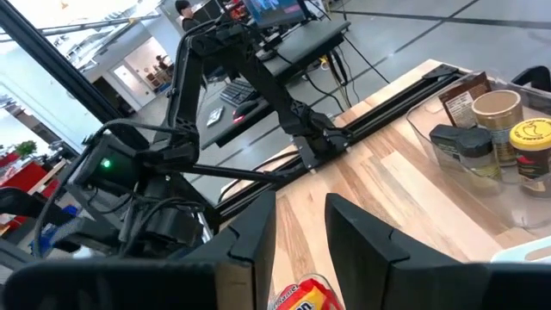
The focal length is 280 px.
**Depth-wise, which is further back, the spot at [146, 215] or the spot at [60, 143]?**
The spot at [60, 143], it's more distant.

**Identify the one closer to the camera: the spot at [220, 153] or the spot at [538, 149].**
Pretty sure it's the spot at [538, 149].

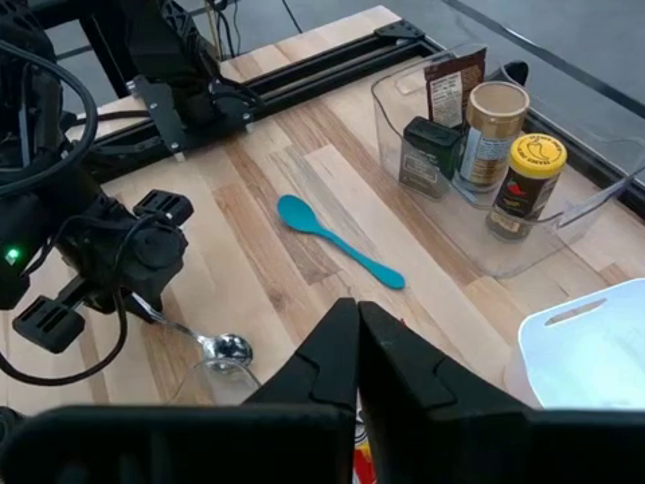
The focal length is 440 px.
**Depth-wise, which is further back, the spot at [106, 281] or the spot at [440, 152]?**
The spot at [440, 152], it's more distant.

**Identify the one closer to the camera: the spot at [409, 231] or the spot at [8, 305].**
Pretty sure it's the spot at [8, 305].

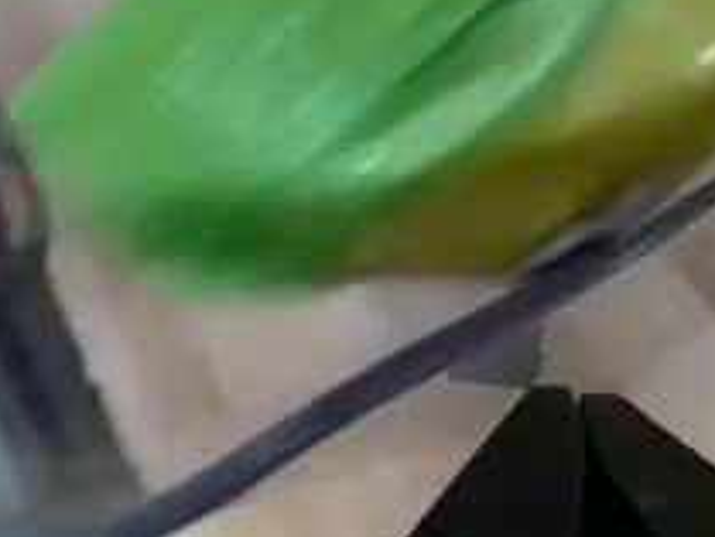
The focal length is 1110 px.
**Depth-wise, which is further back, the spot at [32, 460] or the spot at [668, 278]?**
The spot at [32, 460], it's more distant.

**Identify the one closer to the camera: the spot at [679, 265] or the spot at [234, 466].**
Pretty sure it's the spot at [679, 265].

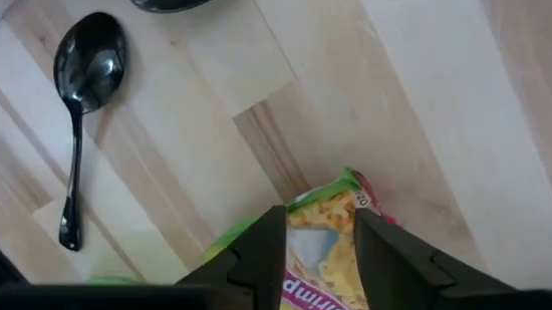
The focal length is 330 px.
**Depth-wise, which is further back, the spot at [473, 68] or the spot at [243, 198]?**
The spot at [243, 198], it's more distant.

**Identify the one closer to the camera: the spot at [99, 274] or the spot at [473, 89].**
Pretty sure it's the spot at [473, 89].

